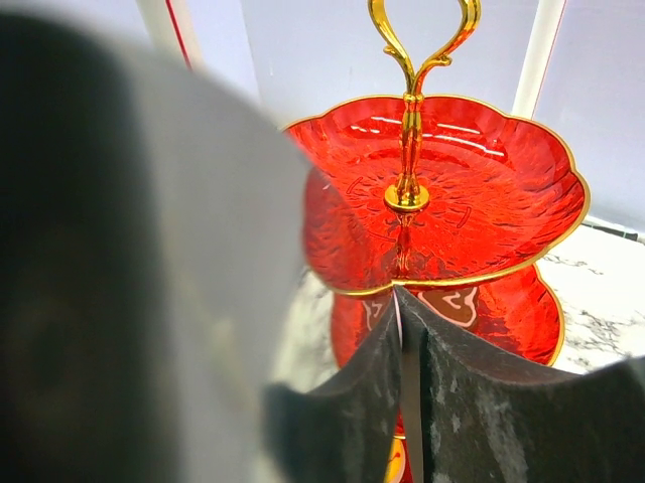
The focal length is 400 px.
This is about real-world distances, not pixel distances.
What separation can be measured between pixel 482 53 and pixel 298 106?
350 mm

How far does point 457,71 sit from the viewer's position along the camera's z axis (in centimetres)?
51.3

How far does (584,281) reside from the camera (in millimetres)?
436

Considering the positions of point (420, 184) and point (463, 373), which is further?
point (420, 184)

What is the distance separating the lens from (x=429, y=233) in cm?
19.0

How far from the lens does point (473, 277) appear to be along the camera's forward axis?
143mm

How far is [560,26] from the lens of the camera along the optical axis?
0.41 m

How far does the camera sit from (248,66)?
723 millimetres

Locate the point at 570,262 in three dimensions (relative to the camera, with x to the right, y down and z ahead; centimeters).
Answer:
(28.7, 2.1, 45.7)

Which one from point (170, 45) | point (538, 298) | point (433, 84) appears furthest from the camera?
point (170, 45)

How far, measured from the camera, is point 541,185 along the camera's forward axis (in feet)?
0.65

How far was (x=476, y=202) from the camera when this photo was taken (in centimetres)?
20.4

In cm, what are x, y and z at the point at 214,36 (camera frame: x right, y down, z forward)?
(-18.4, -34.3, 64.5)

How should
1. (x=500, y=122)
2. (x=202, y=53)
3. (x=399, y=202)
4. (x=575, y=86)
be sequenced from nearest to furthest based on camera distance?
(x=399, y=202) → (x=500, y=122) → (x=575, y=86) → (x=202, y=53)

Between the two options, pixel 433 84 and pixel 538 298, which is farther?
pixel 433 84

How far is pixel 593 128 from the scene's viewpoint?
1.501 feet

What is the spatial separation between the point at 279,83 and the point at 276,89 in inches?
0.63

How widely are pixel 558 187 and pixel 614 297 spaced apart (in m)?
0.31

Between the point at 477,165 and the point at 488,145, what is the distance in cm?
1.6

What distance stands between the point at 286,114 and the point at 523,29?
1.457ft

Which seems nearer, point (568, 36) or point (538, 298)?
point (538, 298)

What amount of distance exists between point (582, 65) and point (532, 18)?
2.95 inches

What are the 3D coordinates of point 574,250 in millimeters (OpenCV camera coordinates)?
(300, 7, 471)
